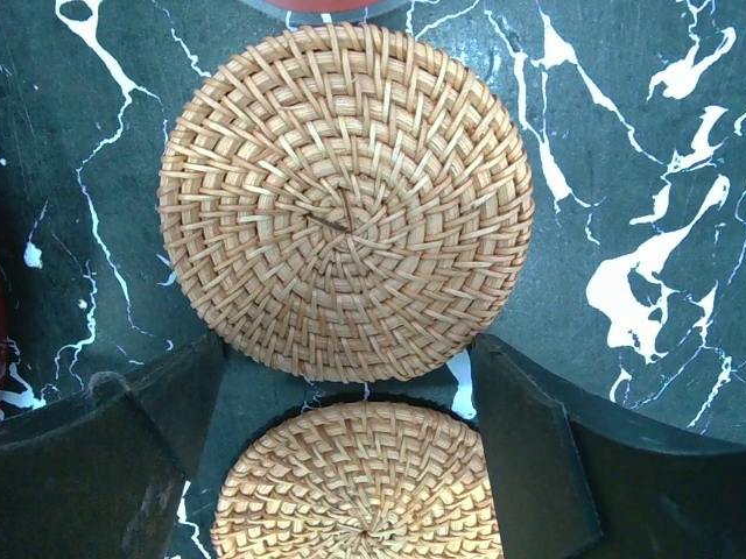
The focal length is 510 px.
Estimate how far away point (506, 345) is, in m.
0.131
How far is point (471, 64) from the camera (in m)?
0.126
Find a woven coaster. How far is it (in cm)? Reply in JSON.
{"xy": [345, 200], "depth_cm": 12.0}
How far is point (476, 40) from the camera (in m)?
0.124
